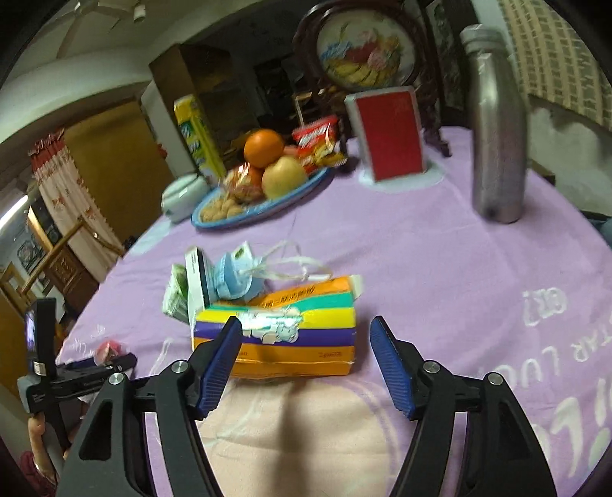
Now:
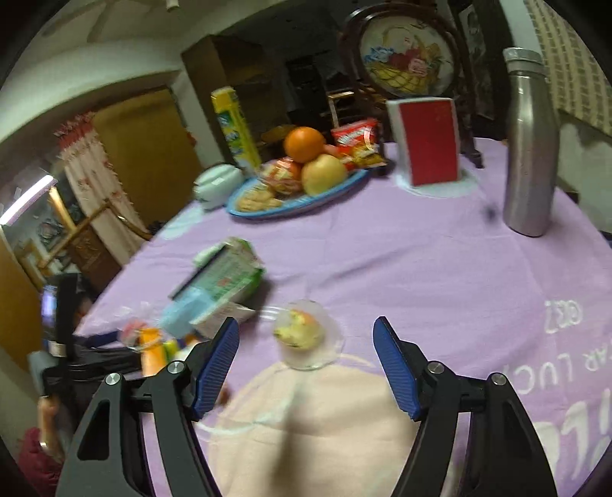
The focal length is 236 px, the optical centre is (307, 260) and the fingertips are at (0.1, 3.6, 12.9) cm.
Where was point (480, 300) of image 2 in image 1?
[449, 298]
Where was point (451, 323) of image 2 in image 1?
[421, 321]
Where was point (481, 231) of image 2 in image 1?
[449, 223]
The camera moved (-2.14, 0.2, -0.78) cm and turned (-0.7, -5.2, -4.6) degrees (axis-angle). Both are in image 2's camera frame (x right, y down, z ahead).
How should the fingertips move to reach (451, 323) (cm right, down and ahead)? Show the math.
In image 1: (421, 321)
Lens distortion: too large to triangulate
Depth ≈ 15.7 cm
Right of the camera ≈ 11.4 cm
Down from the camera ≈ 5.0 cm
From the fingertips = (right, down, depth) − fingertips = (11.4, 5.0, 15.7) − (0.1, 3.6, 12.9) = (11.3, 1.4, 2.8) cm
Between the fingers? no
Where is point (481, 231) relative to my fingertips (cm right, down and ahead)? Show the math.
In image 1: (449, 223)
Lens distortion: too large to triangulate
Depth ≈ 21.9 cm
Right of the camera ≈ 20.2 cm
Down from the camera ≈ -3.3 cm
From the fingertips = (right, down, depth) − fingertips = (20.2, -3.3, 21.9) − (0.1, 3.6, 12.9) = (20.1, -6.9, 9.0) cm
Between the fingers? no
